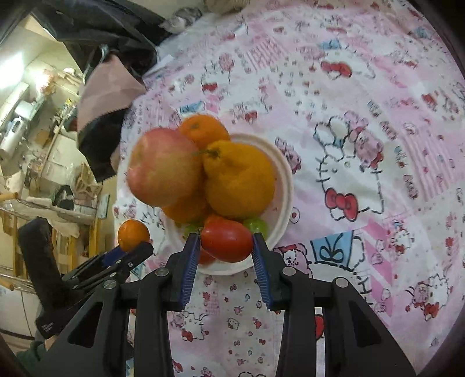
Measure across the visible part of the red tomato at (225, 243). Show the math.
True size: about 2.9 cm
Opposite edges: (220, 260), (233, 221)
Size in pixels = sqrt((233 - 220)^2 + (260 - 221)^2) = 41 px
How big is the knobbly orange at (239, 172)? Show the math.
True size: about 8.1 cm
Opposite edges: (238, 142), (241, 219)
Size in pixels = sqrt((241 - 238)^2 + (219 - 142)^2) = 77 px
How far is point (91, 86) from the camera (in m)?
0.393
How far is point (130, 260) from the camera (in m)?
0.163
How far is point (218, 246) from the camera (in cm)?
11.6
